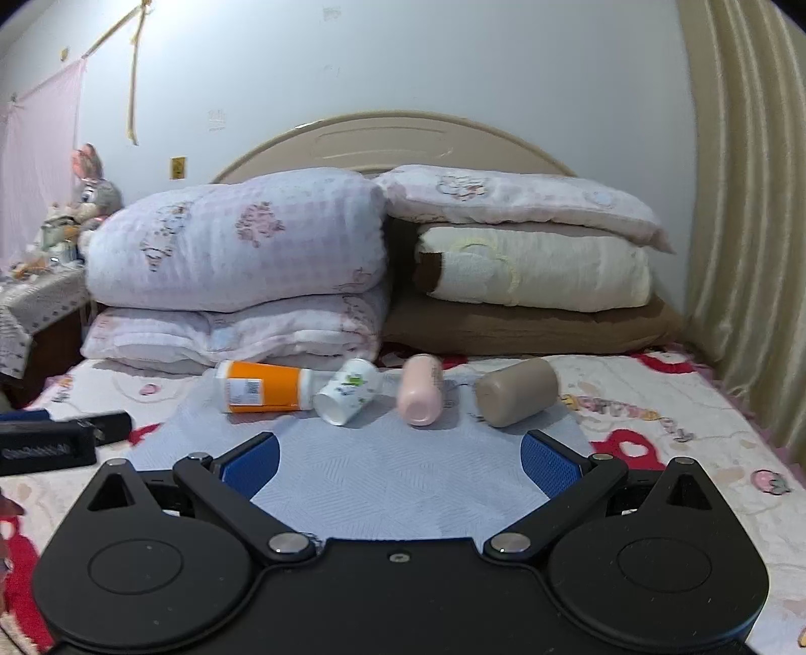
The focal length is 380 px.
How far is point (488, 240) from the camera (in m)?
0.657
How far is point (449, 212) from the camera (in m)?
0.663
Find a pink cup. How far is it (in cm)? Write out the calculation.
Pixel: (420, 396)
Edge pixels: (397, 390), (444, 390)
Span in pixels = 444 - 397 = 47 px
Real span ~ 6.3 cm
Distance = focal length * real span / span in pixels = 380 * 6.3 / 47 = 50.9 cm
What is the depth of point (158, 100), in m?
1.004
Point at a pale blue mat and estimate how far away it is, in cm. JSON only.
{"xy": [403, 479], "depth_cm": 40.9}
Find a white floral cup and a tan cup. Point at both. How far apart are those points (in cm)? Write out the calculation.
White floral cup: at (347, 391), depth ~ 49.5 cm
Tan cup: at (516, 391), depth ~ 46.6 cm
Offset across the image ~ 21.8 cm
Depth offset = 49.5 - 46.6 = 2.9 cm
Total distance = sqrt(offset across the image**2 + depth offset**2) = sqrt(21.8**2 + 2.9**2) = 22.0 cm
